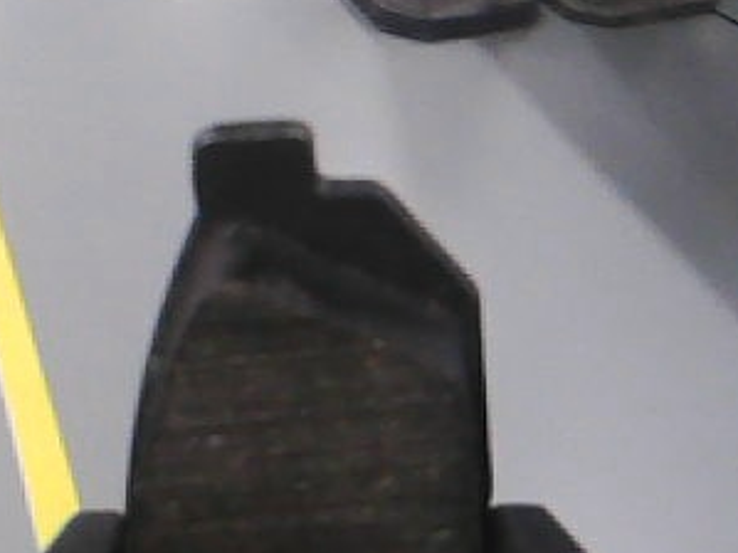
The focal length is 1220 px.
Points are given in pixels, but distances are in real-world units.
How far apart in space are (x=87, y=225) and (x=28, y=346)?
287 mm

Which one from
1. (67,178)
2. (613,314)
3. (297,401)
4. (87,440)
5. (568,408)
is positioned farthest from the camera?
(67,178)

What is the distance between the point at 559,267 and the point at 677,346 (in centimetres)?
22.0

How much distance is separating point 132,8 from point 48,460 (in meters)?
1.231

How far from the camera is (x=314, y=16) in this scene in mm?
2452

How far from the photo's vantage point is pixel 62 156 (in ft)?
6.546

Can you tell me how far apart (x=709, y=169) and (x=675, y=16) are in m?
0.563

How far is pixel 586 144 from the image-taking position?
214.7 centimetres

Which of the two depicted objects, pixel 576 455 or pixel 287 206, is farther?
pixel 576 455

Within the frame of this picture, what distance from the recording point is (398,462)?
4.39 inches

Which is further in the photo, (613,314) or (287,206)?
(613,314)

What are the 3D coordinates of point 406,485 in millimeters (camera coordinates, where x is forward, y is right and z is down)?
(112, 3, 19)

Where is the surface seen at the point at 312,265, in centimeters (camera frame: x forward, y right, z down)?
(11.8, -0.6, -0.1)

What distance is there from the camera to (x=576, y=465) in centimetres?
154.1

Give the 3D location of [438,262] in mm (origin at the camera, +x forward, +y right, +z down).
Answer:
(126, 7, -1)

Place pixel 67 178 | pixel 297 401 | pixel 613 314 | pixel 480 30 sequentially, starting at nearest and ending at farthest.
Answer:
pixel 297 401 → pixel 613 314 → pixel 67 178 → pixel 480 30

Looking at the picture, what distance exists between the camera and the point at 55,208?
1879 millimetres

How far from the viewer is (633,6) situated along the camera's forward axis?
8.287 ft

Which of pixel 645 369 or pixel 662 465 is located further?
pixel 645 369

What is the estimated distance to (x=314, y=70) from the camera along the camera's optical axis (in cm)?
228.6

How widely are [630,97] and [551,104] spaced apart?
156mm

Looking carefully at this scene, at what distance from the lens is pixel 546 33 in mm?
2463
